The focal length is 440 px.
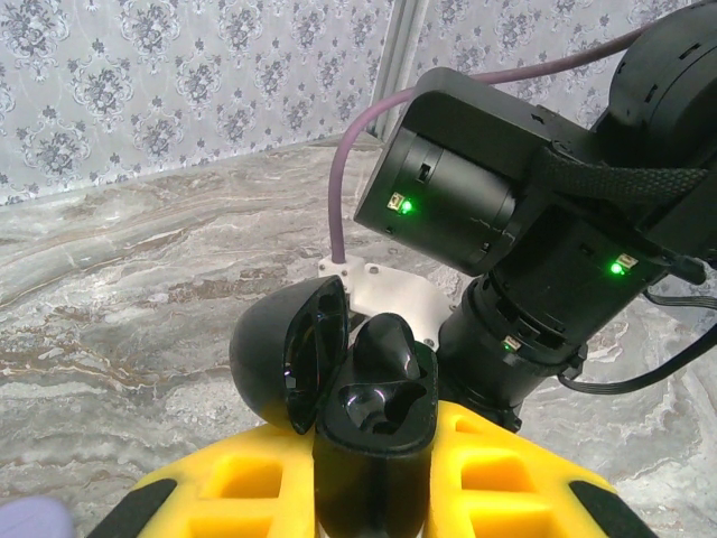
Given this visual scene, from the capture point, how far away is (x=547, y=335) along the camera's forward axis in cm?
19.4

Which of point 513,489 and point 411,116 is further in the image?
point 411,116

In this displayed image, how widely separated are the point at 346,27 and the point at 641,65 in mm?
627

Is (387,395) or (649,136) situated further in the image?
(649,136)

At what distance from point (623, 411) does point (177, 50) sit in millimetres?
629

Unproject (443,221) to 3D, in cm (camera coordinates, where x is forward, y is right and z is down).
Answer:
(17.0, 3.0, -1.9)

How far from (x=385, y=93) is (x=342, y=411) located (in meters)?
0.827

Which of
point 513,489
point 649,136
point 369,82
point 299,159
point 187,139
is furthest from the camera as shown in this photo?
point 369,82

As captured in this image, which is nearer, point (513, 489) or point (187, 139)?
point (513, 489)

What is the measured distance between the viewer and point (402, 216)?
0.563 ft

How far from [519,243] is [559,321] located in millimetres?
37

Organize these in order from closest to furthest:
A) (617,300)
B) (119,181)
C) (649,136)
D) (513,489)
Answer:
(513,489), (649,136), (617,300), (119,181)

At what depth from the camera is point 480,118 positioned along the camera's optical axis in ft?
0.506

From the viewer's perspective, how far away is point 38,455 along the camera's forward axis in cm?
28.2

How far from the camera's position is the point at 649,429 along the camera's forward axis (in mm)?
412

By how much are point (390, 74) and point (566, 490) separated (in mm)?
835

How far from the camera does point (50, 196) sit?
1.576 feet

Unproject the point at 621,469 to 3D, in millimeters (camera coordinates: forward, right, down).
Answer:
(372, 220, 171)

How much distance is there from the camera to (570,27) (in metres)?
0.600

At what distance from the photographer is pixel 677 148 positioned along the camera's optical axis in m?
0.134

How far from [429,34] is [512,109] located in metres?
0.673

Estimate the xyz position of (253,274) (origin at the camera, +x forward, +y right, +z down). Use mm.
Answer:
(458, -115, 5)

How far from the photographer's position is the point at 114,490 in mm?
277
